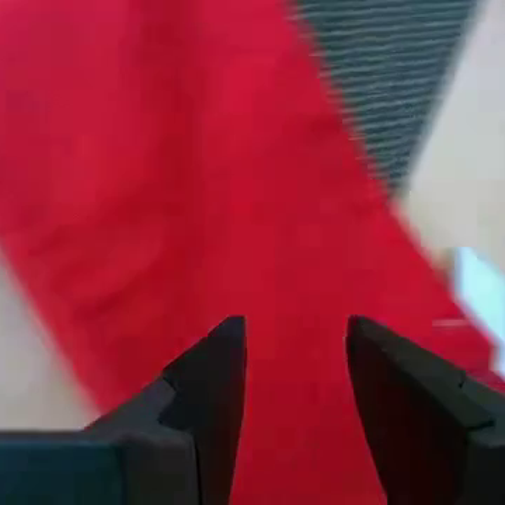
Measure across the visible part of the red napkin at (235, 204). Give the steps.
Actual span ~ 12.4 cm
Edges: (44, 318), (350, 136)
Span in the image = sqrt((350 - 44)**2 + (318 - 136)**2) = 356 px
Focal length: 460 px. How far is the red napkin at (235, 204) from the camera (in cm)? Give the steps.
Distance from the camera = focal length * actual span / span in the image = 460 * 12.4 / 356 = 16.0 cm
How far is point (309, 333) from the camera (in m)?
0.164
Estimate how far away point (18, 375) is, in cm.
13.6
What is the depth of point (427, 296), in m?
0.177
